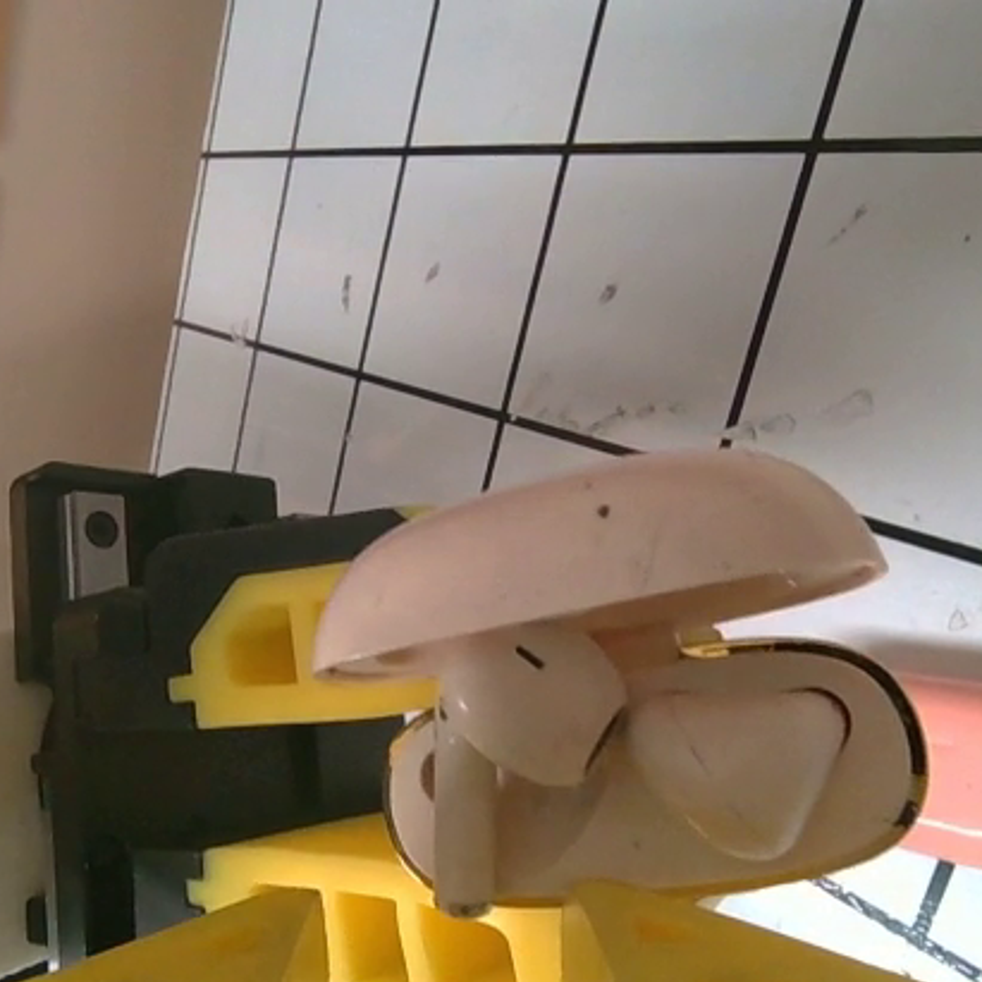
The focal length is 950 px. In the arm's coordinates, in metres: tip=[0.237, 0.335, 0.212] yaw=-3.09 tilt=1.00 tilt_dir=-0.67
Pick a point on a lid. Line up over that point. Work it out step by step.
Lid: pixel (689, 538)
Going straight down, the gripper lands at: (454, 928)
Offset right in the picture ≈ 0.030 m
Offset up in the picture ≈ 0.035 m
Picture right, in the arm's axes = (cos(yaw), sin(yaw)) = (cos(-3.09), sin(-3.09)) = (-0.999, -0.052)
Picture up, in the arm's axes = (-sin(yaw), cos(yaw)) = (0.052, -0.999)
Move = offset right × picture right + offset up × picture up = 0.030 × (-0.999, -0.052) + 0.035 × (0.052, -0.999) = (-0.028, -0.037) m
Goal = tip + move = (0.237, 0.335) + (-0.028, -0.037) = (0.209, 0.298) m
Length of the move = √((-0.028)² + (-0.037)²) = 0.046 m
Lined up before moving (within 0.02 m)? 0.046 ≥ 0.02, so no
